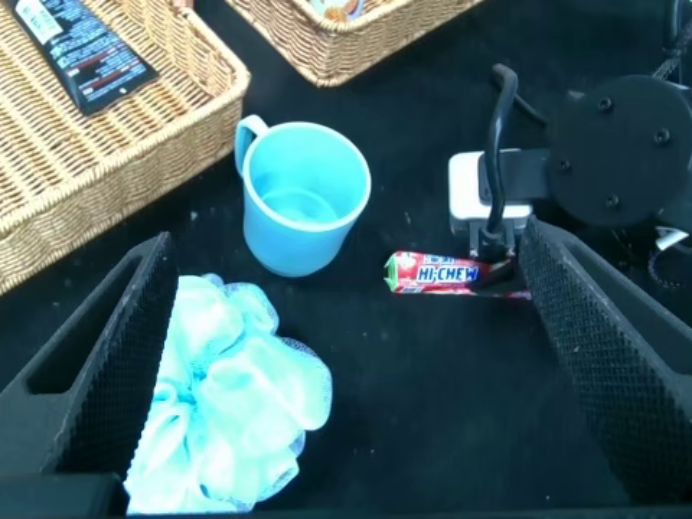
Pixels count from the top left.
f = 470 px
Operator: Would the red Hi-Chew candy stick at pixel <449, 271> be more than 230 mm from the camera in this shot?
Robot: Yep.
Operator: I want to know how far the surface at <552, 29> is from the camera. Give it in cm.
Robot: The depth is 55.5 cm.
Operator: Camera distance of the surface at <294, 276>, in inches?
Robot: Depth: 13.6 in.
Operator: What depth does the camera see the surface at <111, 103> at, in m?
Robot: The depth is 0.370 m.
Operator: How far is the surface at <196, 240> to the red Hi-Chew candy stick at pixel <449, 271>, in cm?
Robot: Looks like 19.1 cm.
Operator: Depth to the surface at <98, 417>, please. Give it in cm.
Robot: The camera is 7.3 cm from the surface at <98, 417>.
